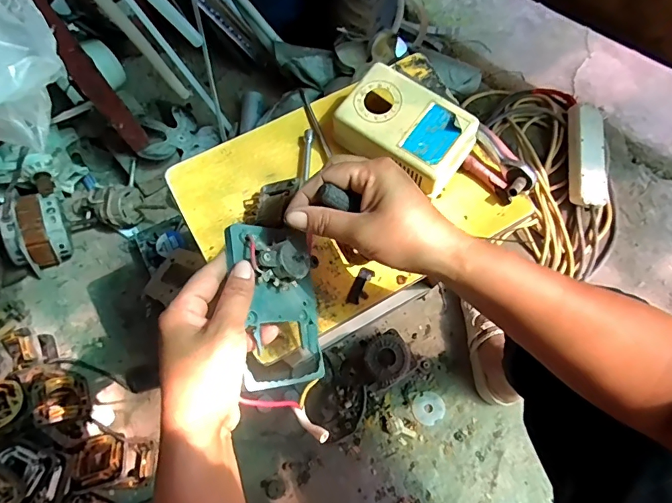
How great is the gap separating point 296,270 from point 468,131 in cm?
22.8

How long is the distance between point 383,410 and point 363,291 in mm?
447

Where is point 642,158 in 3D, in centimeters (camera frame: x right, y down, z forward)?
(70.2, -21.4, 101.5)

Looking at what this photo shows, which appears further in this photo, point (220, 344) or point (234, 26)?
point (234, 26)

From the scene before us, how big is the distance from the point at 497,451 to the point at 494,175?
566 millimetres

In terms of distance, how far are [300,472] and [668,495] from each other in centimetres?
57.5

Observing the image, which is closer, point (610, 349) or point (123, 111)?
point (610, 349)

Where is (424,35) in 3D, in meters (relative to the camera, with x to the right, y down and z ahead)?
(0.216, -0.529, 1.085)

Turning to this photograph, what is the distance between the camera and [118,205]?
2.809 feet

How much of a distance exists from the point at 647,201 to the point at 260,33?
906mm

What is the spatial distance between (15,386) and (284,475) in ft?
1.559

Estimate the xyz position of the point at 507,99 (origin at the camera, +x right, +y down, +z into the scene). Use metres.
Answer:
(0.394, -0.350, 1.018)

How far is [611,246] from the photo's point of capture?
92.5 cm

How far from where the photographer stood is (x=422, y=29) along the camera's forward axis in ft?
3.574

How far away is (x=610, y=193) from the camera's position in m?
0.952

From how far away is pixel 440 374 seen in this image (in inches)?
33.03

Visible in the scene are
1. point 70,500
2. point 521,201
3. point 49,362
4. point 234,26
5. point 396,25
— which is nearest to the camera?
point 521,201

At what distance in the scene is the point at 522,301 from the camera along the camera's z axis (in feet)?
1.013

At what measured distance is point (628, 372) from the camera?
30.6 cm

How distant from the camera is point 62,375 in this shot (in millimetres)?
775

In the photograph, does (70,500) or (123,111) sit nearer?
(70,500)

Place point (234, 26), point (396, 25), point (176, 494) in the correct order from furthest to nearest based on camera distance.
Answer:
point (396, 25) → point (234, 26) → point (176, 494)

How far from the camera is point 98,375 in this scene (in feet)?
2.707
